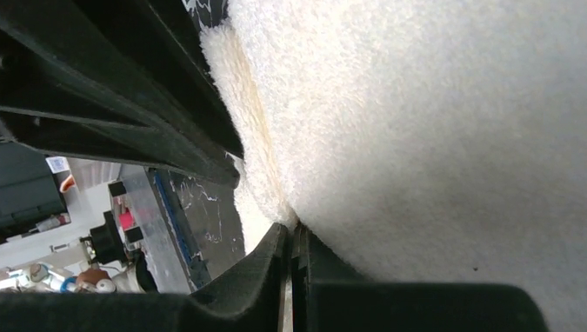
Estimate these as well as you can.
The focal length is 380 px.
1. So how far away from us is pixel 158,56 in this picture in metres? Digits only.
0.129
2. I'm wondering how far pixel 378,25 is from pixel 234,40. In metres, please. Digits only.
0.063
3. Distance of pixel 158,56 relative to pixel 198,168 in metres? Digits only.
0.041
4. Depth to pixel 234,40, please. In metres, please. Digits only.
0.130
